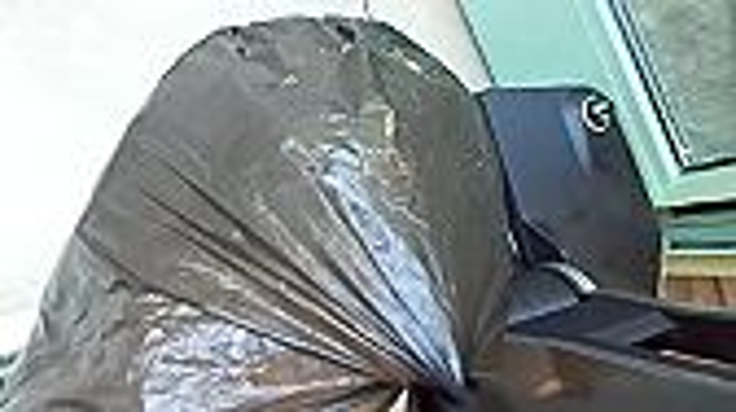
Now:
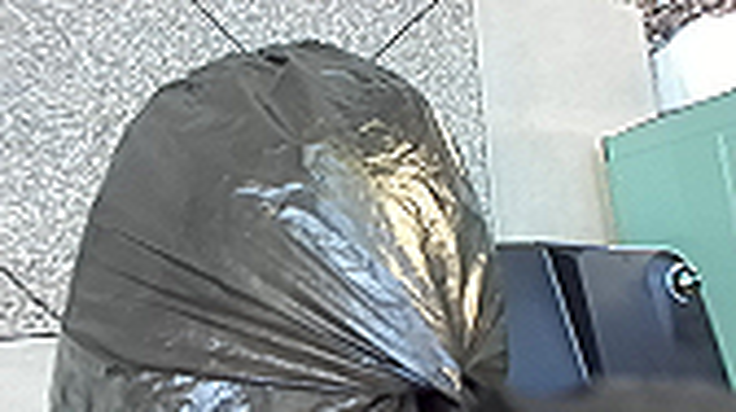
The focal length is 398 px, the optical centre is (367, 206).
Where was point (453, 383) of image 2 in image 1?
moved
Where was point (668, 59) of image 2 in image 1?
out of view
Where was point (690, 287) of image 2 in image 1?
[604, 111]
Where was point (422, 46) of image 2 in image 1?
out of view
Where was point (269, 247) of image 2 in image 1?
moved
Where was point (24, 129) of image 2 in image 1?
out of view
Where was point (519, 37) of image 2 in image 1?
out of view
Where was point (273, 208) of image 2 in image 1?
moved
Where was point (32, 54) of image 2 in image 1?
out of view
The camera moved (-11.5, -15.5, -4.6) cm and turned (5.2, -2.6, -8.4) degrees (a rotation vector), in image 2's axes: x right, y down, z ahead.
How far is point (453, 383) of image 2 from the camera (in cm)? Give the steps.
Match in image 1: it moved, so can't triangulate
Estimated depth ≈ 12.5 cm
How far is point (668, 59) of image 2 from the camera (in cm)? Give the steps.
Match in image 1: out of view, so can't triangulate
Estimated depth ≈ 116.7 cm
